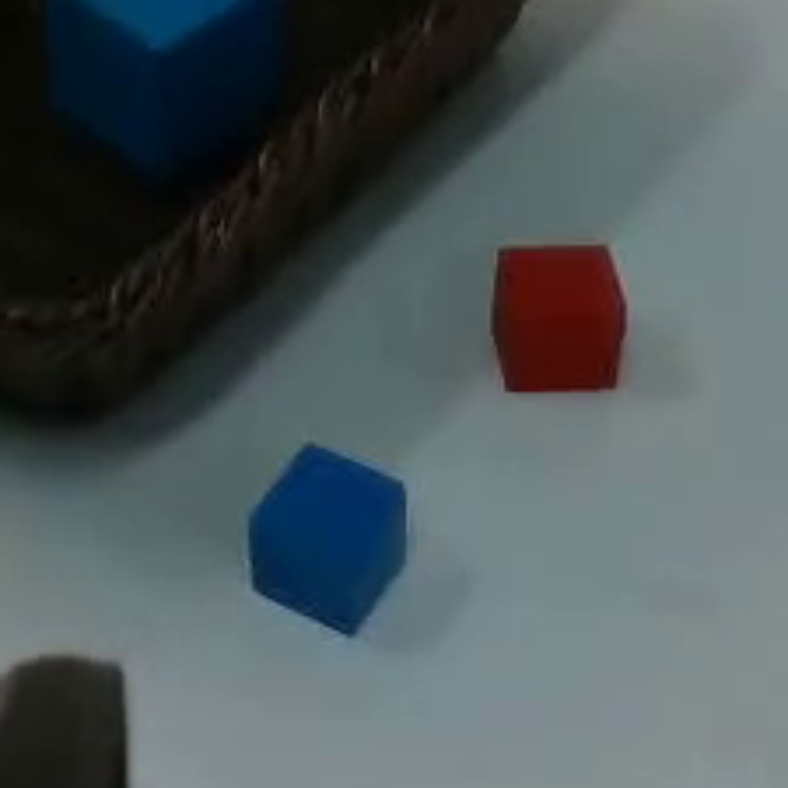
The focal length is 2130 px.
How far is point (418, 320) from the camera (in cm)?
59.8
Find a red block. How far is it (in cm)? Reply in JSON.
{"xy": [558, 292], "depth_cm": 56.4}
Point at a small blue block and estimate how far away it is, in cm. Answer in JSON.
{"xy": [330, 516], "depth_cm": 50.8}
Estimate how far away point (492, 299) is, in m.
0.586
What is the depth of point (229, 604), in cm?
52.3
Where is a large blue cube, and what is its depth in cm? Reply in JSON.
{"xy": [159, 12], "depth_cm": 60.3}
